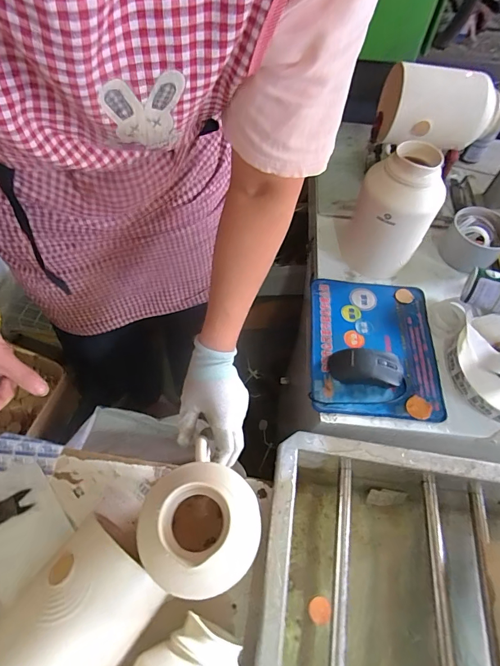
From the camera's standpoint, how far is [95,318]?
0.727 meters

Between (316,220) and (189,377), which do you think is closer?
(189,377)

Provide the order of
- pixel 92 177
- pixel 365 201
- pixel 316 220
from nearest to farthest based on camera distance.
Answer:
pixel 92 177, pixel 365 201, pixel 316 220

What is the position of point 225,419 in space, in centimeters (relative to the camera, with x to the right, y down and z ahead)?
(-3.1, 10.9, 48.0)

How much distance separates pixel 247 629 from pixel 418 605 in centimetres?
28.8

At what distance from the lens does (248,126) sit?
317 mm

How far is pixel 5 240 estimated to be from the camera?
1.801 feet

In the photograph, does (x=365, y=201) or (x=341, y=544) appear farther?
(x=365, y=201)

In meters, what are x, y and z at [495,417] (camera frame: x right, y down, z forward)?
(0.376, 0.130, 0.586)

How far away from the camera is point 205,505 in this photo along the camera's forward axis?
1.907 ft

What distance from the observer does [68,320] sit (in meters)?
0.718

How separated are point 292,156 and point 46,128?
0.196m

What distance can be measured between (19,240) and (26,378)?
8.97 inches

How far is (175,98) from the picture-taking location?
0.852 feet

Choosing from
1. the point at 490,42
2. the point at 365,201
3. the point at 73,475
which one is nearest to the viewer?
the point at 73,475

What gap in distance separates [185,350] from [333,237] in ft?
1.943

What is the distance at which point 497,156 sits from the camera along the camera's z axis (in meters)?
0.892

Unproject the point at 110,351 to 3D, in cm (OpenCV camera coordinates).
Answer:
(-40.3, 5.5, 110.9)

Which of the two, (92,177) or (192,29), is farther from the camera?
(92,177)

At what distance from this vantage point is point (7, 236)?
542mm

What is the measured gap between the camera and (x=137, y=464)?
596 millimetres

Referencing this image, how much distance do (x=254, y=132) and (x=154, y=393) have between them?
3.080ft

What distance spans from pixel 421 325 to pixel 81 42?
2.088ft
